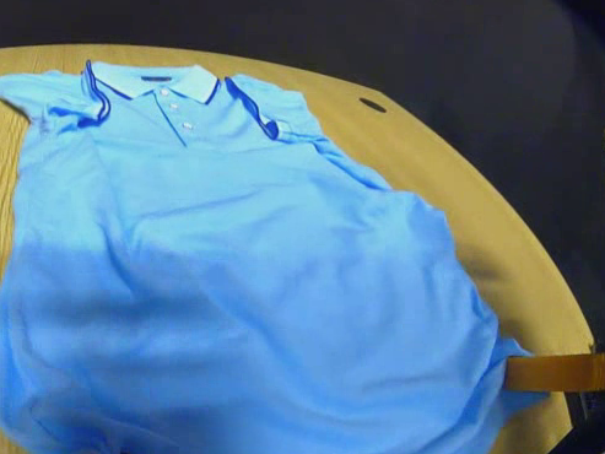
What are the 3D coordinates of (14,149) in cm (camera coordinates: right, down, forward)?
(-22.1, -8.6, 25.3)

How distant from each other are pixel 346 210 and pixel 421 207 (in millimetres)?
96

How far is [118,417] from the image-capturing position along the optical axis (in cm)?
13.1

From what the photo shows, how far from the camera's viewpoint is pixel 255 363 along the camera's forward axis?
0.181 meters

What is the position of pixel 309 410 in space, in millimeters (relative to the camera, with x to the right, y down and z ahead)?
(11, 97, 174)

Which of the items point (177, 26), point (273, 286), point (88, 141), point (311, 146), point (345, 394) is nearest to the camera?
point (345, 394)

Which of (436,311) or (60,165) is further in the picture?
(436,311)

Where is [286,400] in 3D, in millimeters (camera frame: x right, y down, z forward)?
(-2, 91, 172)

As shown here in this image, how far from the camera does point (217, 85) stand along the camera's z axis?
48.1cm

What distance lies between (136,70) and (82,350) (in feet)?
1.464

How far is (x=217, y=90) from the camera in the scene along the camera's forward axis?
0.468 meters

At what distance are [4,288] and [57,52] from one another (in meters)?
0.536

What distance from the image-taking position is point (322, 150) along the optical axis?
40.7 cm

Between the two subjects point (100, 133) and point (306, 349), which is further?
point (100, 133)

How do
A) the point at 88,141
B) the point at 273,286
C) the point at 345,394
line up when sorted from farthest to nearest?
the point at 88,141, the point at 273,286, the point at 345,394

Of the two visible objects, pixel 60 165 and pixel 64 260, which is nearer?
pixel 64 260

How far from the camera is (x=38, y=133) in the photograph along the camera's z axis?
0.267 meters

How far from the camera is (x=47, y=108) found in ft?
0.890

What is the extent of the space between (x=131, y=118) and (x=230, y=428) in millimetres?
315

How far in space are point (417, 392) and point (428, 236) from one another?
171 mm

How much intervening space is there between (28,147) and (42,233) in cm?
11.6

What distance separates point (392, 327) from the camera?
24.5 cm

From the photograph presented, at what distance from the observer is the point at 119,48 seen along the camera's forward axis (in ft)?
1.849
